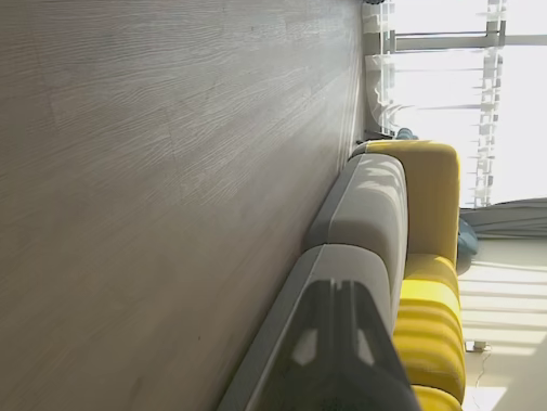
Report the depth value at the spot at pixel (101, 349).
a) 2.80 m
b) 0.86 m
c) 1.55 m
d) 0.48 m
b
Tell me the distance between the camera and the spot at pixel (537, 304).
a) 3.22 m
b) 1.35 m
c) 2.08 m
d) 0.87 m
a
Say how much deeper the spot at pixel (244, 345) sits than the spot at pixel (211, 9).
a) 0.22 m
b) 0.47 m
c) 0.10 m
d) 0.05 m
a
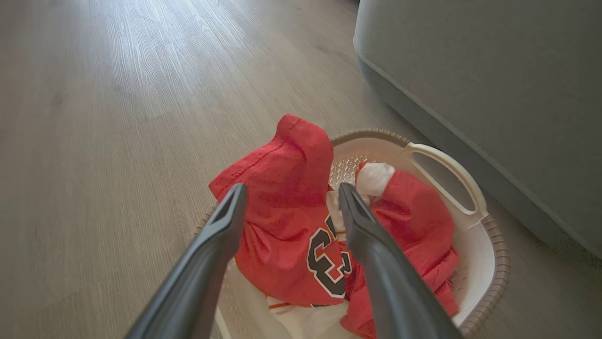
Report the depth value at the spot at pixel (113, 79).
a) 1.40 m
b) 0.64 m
b
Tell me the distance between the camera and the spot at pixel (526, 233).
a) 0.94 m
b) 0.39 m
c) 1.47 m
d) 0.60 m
b
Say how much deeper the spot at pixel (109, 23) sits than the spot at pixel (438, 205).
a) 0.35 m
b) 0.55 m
b
